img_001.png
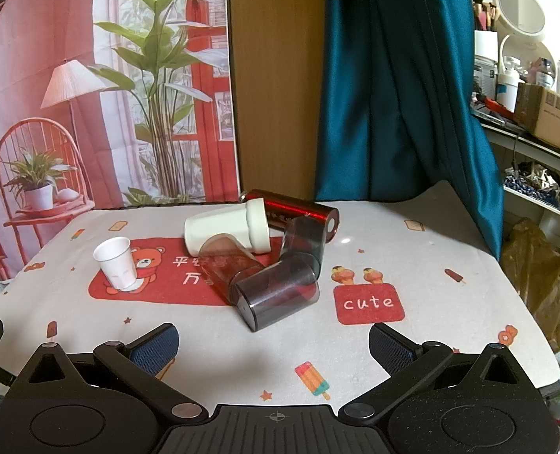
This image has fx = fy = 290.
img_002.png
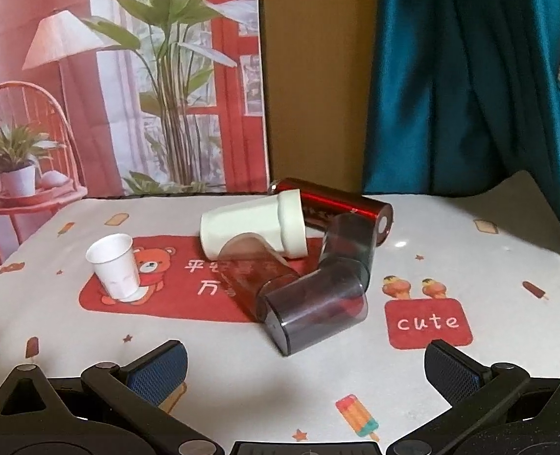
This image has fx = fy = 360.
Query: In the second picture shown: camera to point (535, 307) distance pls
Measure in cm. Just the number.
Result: 35.7
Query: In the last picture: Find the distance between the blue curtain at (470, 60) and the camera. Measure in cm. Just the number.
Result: 43.8
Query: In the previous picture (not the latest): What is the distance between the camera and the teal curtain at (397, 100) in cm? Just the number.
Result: 47.9
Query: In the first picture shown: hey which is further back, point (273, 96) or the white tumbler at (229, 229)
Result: point (273, 96)
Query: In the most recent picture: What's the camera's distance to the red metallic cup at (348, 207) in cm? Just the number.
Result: 49.1
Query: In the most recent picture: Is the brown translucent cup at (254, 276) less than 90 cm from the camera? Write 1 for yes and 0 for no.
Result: 1
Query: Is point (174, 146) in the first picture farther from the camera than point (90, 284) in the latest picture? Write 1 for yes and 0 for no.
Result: 1
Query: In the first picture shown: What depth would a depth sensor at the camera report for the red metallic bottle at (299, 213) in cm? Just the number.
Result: 49.9
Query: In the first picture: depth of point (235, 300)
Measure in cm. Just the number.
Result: 35.4
